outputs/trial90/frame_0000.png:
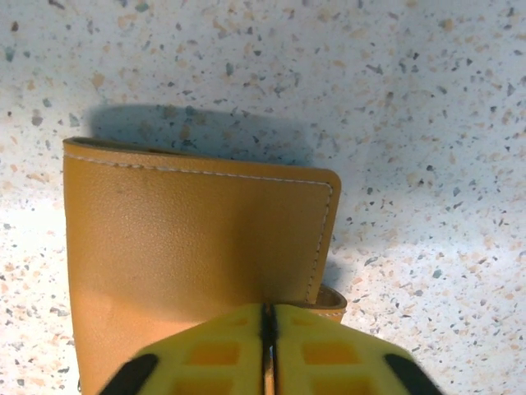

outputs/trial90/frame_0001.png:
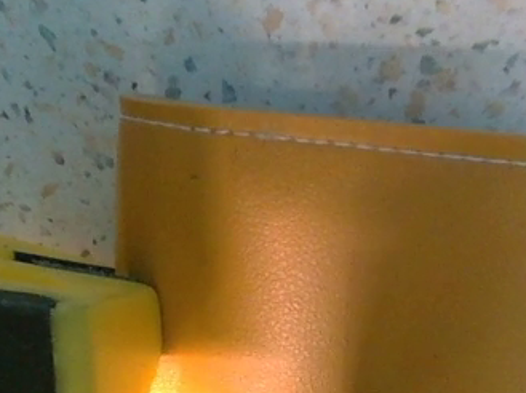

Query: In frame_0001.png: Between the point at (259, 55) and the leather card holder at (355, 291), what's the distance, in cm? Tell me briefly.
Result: 4.1 cm or so.
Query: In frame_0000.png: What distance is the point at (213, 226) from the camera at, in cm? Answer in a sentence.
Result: It's 8.6 cm away.
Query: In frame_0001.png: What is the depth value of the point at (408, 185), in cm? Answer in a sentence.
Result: I'd say 8.6 cm.
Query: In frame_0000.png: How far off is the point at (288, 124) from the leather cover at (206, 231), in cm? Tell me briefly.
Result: About 4.0 cm, straight-line.
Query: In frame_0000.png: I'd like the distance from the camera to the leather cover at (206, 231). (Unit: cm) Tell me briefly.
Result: Estimated at 8.7 cm.
